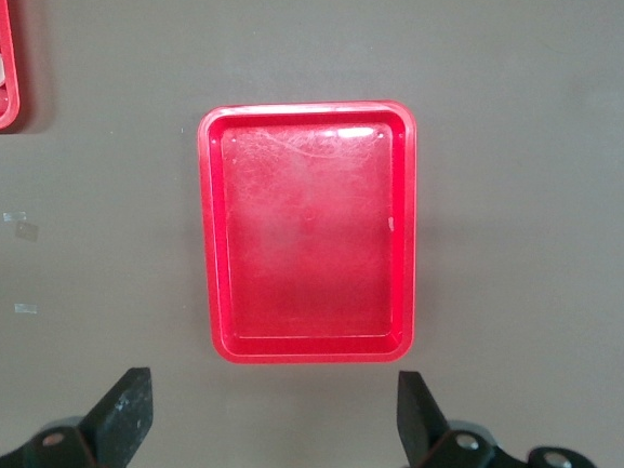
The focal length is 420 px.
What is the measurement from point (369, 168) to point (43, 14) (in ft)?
1.49

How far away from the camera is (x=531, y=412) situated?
59.5 centimetres

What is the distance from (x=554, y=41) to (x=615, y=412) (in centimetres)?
51.0

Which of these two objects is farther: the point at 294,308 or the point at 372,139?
the point at 294,308

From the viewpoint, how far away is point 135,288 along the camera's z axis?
1.893 ft

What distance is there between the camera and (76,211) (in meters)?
0.56

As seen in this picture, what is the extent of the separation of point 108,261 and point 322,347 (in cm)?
31.6

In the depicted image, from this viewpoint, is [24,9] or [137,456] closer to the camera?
[24,9]

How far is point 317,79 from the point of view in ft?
1.71

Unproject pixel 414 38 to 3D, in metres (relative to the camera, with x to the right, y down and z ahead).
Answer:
(0.126, -0.240, 0.509)

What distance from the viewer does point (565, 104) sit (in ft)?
1.70

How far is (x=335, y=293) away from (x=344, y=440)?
22.4 centimetres

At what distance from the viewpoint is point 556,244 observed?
551 mm

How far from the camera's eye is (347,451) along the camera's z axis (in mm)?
614

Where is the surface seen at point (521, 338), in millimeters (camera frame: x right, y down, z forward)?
(287, 144, 576)

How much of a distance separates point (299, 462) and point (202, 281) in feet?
1.00

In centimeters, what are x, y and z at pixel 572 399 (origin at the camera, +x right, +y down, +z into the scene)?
(36.6, 23.2, 59.0)

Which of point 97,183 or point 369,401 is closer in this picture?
point 97,183

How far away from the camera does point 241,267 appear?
1.857ft

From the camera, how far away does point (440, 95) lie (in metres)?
0.52

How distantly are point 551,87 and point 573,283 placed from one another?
0.848 ft
